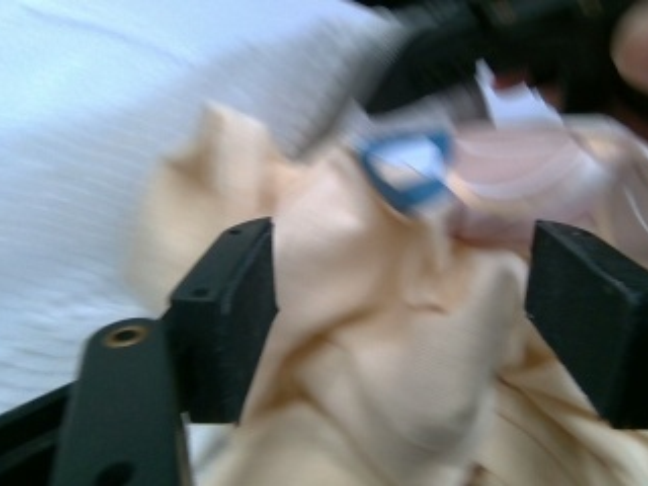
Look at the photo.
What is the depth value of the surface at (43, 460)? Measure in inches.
Close to 2.6 inches.
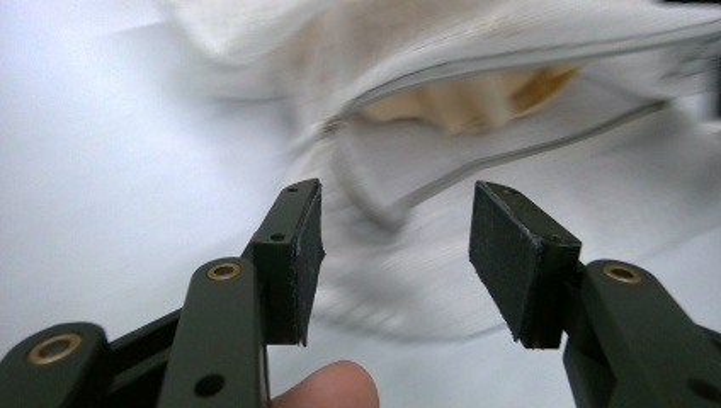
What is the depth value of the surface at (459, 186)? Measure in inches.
Close to 6.9 inches.
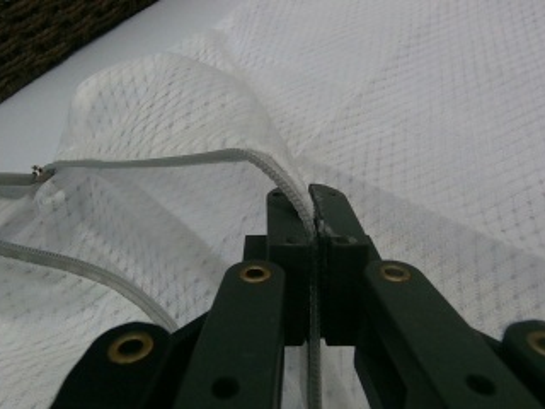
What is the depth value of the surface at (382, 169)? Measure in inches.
Close to 6.8 inches.
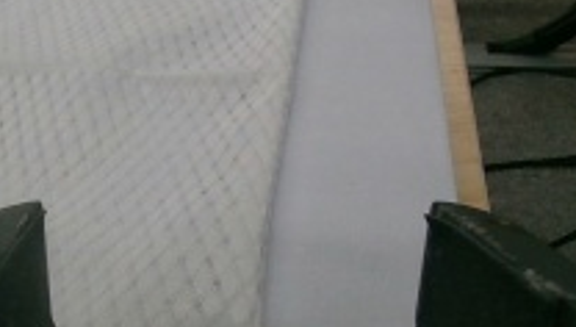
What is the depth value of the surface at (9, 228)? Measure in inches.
Close to 3.3 inches.
